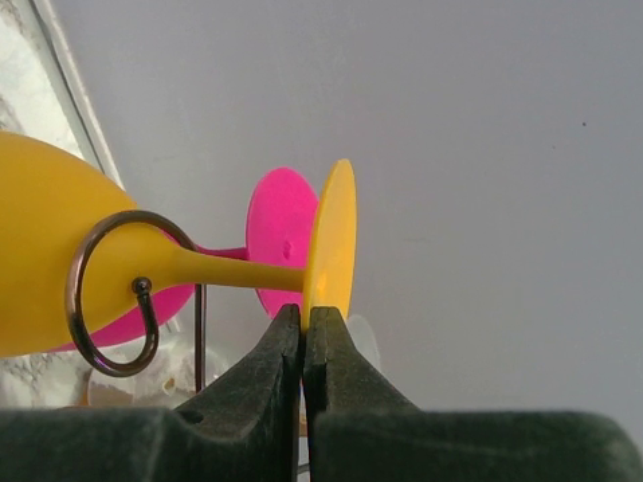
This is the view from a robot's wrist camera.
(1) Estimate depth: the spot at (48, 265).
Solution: 14.4 cm
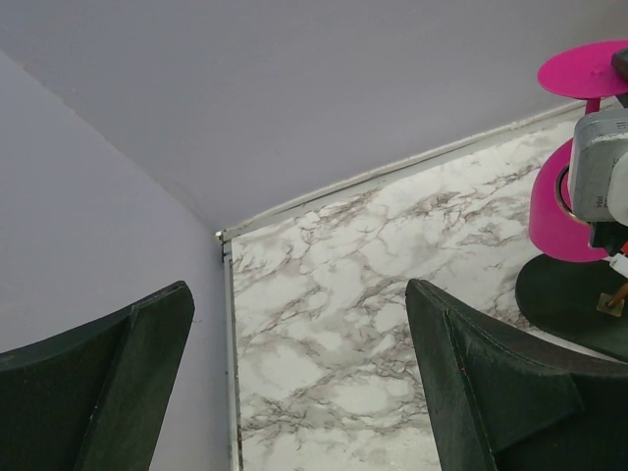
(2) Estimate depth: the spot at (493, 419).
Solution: 7.9 cm
